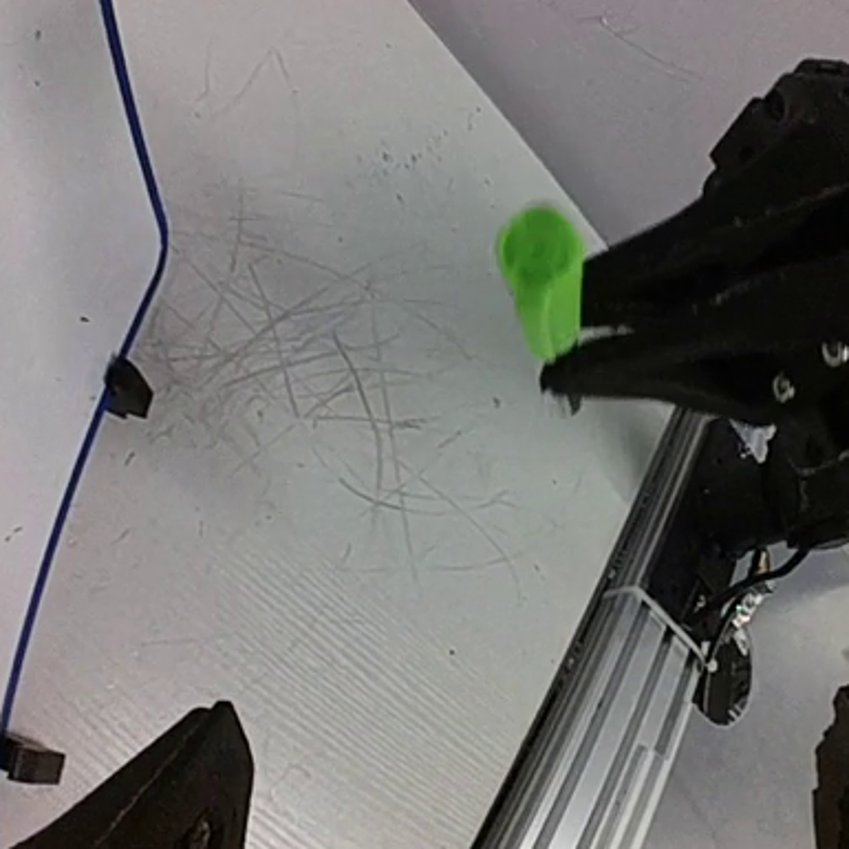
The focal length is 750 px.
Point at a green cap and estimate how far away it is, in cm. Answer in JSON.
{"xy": [539, 245], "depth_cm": 10.6}
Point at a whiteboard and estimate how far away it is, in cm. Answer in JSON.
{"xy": [347, 536], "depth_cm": 36.6}
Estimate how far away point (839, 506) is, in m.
0.462
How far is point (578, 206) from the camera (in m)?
0.652
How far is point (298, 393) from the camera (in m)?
0.378
